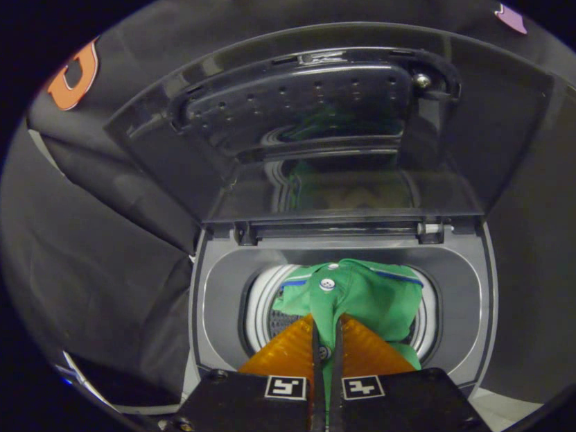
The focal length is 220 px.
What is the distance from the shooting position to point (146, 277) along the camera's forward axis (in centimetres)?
79.1

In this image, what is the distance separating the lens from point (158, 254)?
0.873 metres

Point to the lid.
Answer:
(324, 134)

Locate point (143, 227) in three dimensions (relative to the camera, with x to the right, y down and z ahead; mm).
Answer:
(-631, 45, 805)

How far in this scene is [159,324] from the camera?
83.0 centimetres

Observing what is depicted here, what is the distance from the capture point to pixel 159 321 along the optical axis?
2.718 ft

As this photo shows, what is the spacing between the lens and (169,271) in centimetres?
95.9

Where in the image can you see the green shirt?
[358,297]

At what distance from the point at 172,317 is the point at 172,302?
94 mm

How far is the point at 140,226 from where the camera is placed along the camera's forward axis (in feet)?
2.591

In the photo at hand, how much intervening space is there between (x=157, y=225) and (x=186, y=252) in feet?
0.890

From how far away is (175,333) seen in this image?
905 mm

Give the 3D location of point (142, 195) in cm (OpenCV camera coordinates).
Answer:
(-55.6, -9.2, 70.2)

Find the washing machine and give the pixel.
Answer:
(213,287)

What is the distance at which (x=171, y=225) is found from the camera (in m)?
0.881
